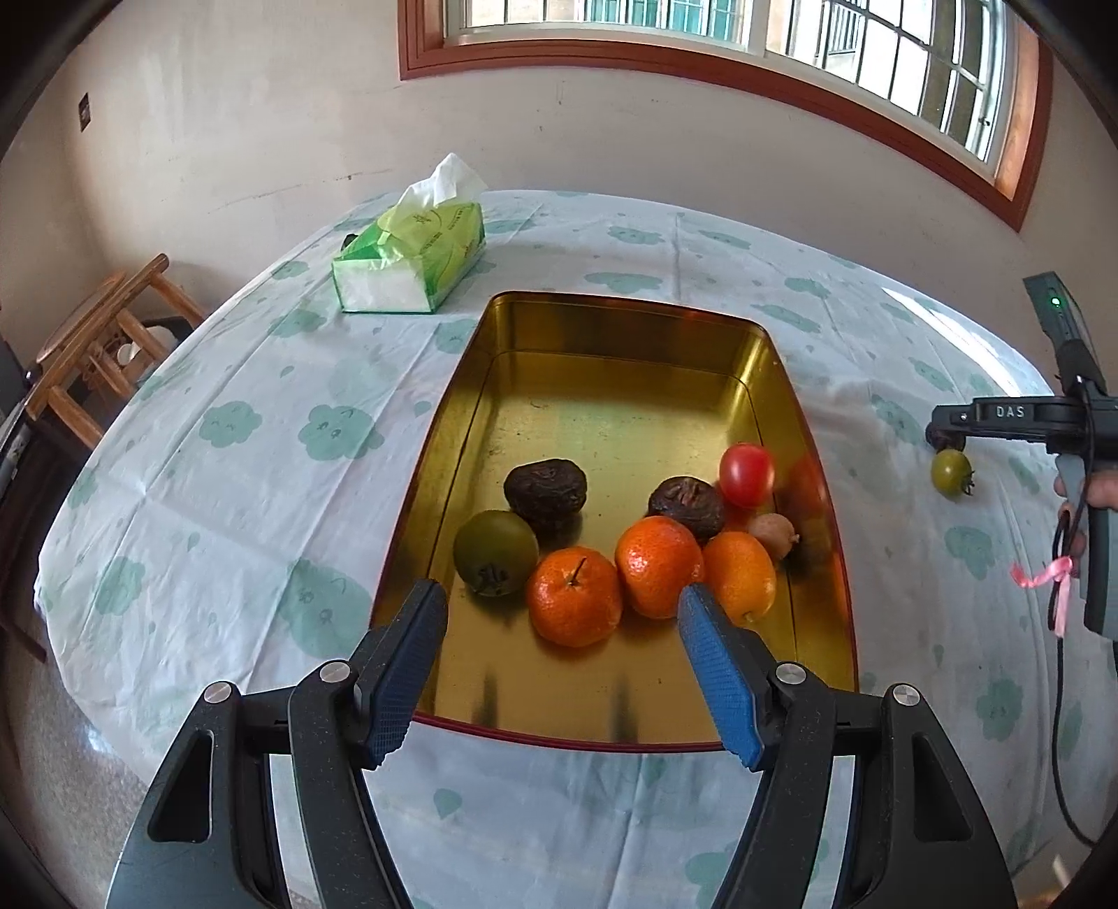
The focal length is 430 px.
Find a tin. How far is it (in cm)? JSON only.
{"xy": [447, 448], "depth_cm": 20.1}
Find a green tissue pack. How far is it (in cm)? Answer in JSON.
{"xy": [412, 263], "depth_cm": 28.6}
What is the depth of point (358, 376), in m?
0.27
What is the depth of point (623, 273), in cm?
36.8
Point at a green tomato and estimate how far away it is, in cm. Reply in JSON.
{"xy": [496, 553], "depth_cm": 16.5}
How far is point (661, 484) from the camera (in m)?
0.21
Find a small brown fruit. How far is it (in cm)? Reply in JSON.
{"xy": [772, 535], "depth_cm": 18.3}
